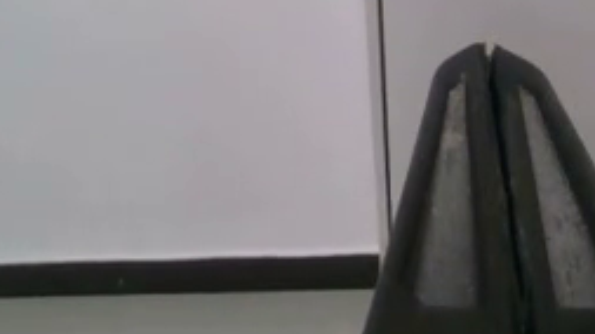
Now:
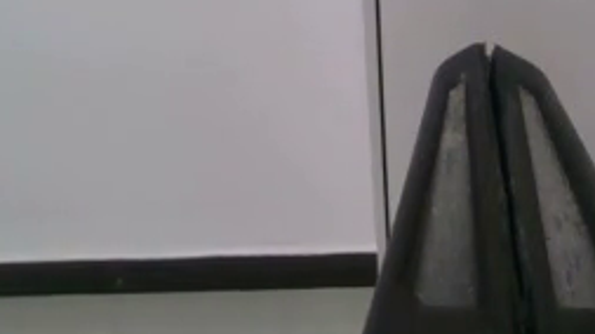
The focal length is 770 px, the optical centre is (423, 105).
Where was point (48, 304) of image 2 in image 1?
[50, 305]
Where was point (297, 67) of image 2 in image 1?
[300, 68]
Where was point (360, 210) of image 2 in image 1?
[362, 211]
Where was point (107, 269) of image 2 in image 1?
[109, 270]
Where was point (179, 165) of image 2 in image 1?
[182, 167]
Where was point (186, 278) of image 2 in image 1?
[189, 280]
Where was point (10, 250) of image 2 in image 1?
[13, 251]
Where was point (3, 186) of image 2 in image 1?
[6, 188]
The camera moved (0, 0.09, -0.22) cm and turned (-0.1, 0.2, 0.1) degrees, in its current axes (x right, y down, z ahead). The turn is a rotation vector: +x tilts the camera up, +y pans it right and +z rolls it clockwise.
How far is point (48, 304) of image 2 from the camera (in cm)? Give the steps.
Same point in image 1: (50, 305)
Lens distortion: small
Corrected for the turn = (50, 305) rotated by (0.1, -0.2, -0.1) degrees = (47, 305)
Parallax in x = 47 - 48 = -1 px, too small to triangulate
Depth by eye ≈ 113.5 cm
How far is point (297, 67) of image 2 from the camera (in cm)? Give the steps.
Same point in image 1: (300, 68)
Lens distortion: small
Corrected for the turn = (300, 68) rotated by (0.1, -0.2, -0.1) degrees = (297, 67)
Parallax in x = 297 - 297 = 0 px, too small to triangulate
Depth by eye ≈ 92.4 cm
